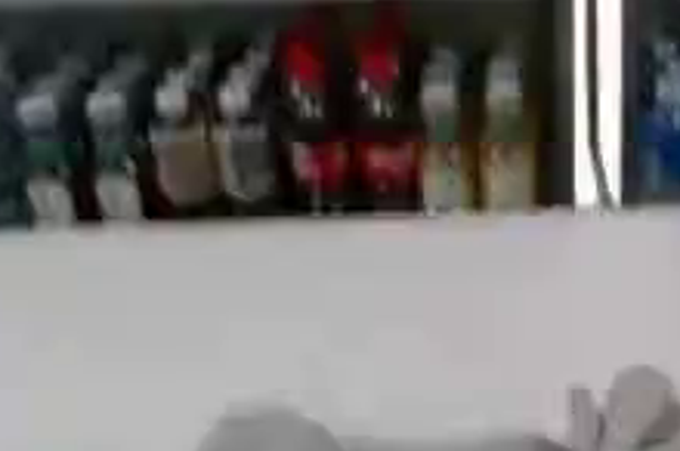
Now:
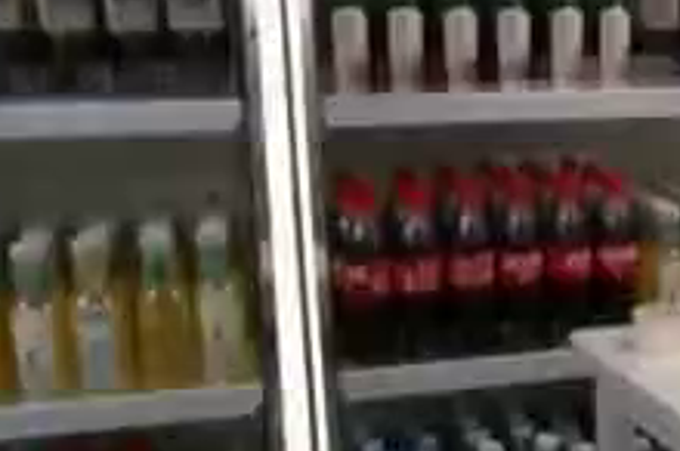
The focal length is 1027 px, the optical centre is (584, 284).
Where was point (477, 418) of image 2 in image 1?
out of view
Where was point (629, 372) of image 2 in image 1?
out of view
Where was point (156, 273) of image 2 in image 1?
out of view
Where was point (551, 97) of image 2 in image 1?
out of view
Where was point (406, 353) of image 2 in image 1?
out of view
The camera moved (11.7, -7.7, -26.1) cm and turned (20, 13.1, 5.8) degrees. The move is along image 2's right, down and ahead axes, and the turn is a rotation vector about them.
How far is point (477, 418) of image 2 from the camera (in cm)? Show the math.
Match in image 1: out of view, so can't triangulate
Depth by eye ≈ 157.0 cm
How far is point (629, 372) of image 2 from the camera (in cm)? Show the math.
Match in image 1: out of view, so can't triangulate
Depth by eye ≈ 108.5 cm
